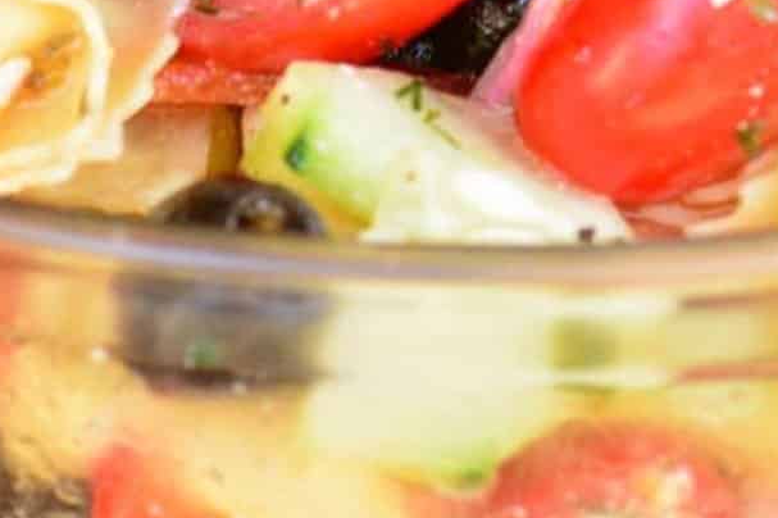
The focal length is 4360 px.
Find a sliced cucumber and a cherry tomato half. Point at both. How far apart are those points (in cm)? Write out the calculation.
Sliced cucumber: at (406, 163), depth ≈ 29.6 cm
Cherry tomato half: at (708, 21), depth ≈ 29.9 cm
Offset across the image ≈ 2.3 cm
Depth offset = 29.9 − 29.6 = 0.3 cm
Total distance = √(offset across the image² + depth offset²) = √(2.3² + 0.3²) = 2.3 cm
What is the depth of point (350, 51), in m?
0.310
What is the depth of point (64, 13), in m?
0.303
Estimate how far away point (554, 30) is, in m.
0.305
